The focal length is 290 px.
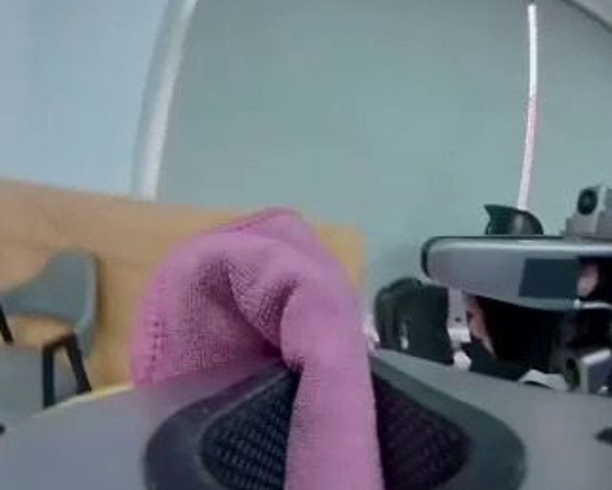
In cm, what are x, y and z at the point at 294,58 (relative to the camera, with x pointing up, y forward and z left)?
(81.5, 109.5, 5.8)

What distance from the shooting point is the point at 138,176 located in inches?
40.24

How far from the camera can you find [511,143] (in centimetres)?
119.5

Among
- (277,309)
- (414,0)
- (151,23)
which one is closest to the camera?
(277,309)

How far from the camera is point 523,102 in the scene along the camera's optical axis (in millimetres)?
1152

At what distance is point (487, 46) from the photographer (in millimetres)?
1091

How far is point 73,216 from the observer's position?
0.951 m

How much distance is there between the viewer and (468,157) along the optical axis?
1.202 meters

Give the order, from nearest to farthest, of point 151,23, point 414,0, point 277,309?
point 277,309
point 151,23
point 414,0

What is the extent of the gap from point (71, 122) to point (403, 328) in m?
1.629

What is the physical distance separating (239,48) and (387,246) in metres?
1.118

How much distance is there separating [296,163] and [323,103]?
28.7 centimetres

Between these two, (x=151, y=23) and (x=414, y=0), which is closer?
(x=151, y=23)

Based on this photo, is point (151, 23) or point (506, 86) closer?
point (151, 23)

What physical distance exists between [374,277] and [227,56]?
47.06 inches

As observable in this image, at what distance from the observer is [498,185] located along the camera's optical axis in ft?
4.042

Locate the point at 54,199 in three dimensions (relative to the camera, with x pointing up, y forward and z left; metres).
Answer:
(0.151, 0.940, 1.009)

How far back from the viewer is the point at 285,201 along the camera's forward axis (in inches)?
47.38

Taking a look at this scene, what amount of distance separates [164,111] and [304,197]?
0.719 m

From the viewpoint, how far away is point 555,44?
107.7 cm

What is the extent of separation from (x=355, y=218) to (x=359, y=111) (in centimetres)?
47.4

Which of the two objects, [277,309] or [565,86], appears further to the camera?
[565,86]

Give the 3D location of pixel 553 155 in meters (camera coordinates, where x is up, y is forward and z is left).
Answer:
(0.454, 1.210, -1.361)
